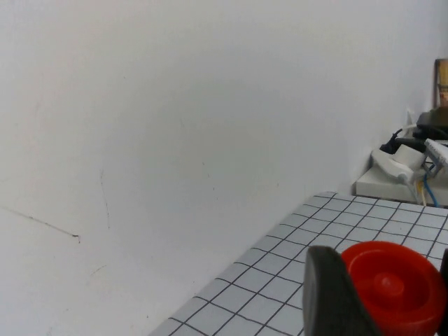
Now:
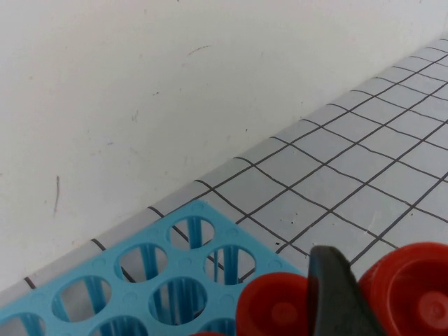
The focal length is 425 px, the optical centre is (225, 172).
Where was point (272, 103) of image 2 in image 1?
[165, 293]
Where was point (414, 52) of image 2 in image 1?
[282, 221]
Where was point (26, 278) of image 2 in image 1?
out of view
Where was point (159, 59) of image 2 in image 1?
[65, 289]
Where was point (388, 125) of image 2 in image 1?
[259, 295]
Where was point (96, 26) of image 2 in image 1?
[15, 282]
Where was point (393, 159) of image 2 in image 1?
[261, 328]
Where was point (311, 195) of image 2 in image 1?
out of view
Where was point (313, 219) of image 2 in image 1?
out of view
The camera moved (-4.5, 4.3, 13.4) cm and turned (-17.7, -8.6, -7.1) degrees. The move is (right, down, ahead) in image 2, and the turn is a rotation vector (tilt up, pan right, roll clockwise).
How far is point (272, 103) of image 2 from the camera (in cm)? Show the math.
Same point in image 1: (165, 293)
Lens distortion: small
Corrected for the turn = (165, 293) rotated by (17.7, 8.6, 7.1) degrees = (225, 154)
Disparity in y = 154 - 103 = 51 px
Pixels from centre = 154 - 172 = -18 px
Depth = (focal length * move down - pixels from centre * move ahead) / disparity = (425 * 4.3 - (-18) * 13.4) / 51 = (1827.5 - (-241.2)) / 51 = 2068.7 / 51 = 40.6 cm
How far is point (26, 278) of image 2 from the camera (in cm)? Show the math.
Same point in image 1: out of view, so can't triangulate
Depth: about 27.9 cm
